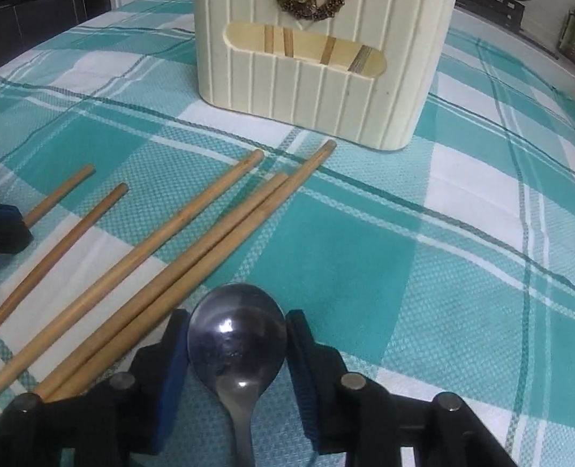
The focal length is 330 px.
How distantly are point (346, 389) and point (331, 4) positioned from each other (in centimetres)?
16.9

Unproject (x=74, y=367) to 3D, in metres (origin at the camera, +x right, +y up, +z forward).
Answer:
(-0.079, -0.053, 0.099)

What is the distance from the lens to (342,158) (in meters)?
0.196

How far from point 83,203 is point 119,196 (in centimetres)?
2.1

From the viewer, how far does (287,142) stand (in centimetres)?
19.9

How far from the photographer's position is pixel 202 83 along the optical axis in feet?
0.685

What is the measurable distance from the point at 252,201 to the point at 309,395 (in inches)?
4.12

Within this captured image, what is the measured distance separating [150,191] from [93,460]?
5.61 inches

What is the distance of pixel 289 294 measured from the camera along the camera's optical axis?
0.136m

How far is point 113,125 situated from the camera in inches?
7.74

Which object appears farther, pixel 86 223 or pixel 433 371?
pixel 86 223

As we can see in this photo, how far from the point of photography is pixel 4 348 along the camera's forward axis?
3.80 inches

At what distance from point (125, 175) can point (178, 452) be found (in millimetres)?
146

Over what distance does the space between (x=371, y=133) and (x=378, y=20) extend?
0.073 m

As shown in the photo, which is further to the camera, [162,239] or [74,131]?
[74,131]

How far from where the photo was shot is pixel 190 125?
201 mm

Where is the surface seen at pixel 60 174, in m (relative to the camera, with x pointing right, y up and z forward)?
(-0.136, 0.037, 0.163)

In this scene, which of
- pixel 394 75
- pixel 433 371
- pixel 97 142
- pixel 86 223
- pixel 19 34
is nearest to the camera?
pixel 433 371

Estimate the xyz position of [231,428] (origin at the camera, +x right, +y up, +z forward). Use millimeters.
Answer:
(-17, -69, 100)

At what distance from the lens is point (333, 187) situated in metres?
0.179

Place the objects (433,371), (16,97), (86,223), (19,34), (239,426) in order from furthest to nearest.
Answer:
1. (19,34)
2. (16,97)
3. (86,223)
4. (433,371)
5. (239,426)

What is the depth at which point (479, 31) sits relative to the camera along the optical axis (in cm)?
43.8

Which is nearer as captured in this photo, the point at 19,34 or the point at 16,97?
the point at 16,97
